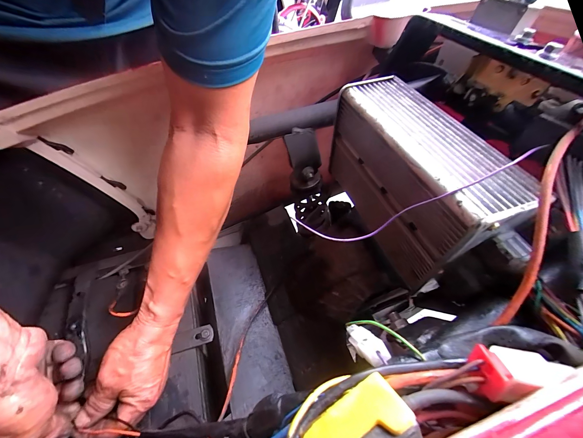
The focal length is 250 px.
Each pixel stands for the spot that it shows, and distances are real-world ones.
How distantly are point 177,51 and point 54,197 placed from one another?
266 mm

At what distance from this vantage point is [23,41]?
0.310 m

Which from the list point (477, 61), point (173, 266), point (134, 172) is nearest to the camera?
point (477, 61)

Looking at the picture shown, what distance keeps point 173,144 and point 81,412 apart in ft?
0.917

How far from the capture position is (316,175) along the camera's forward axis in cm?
35.5

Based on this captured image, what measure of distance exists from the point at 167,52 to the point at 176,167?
0.089 meters

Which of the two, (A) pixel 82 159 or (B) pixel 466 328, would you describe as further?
(A) pixel 82 159

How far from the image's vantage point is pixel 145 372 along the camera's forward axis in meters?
0.257

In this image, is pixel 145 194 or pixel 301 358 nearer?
pixel 301 358

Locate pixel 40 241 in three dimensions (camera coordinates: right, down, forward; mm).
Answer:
(-312, 28, 315)

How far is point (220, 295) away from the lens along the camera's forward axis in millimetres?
378

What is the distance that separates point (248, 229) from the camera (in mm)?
472

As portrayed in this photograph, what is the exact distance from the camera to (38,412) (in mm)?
196

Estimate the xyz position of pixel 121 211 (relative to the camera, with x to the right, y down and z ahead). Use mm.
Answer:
(-257, -11, 385)

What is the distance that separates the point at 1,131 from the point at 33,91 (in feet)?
0.568

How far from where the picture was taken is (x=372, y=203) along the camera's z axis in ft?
0.781

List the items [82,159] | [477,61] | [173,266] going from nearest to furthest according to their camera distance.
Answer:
1. [477,61]
2. [173,266]
3. [82,159]

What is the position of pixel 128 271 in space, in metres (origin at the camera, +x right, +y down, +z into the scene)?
(-0.268, 0.086, 0.417)

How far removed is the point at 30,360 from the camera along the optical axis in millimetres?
201

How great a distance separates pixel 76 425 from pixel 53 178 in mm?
261

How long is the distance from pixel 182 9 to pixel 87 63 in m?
0.298

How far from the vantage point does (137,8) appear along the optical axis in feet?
1.098

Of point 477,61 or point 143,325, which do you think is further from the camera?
point 143,325
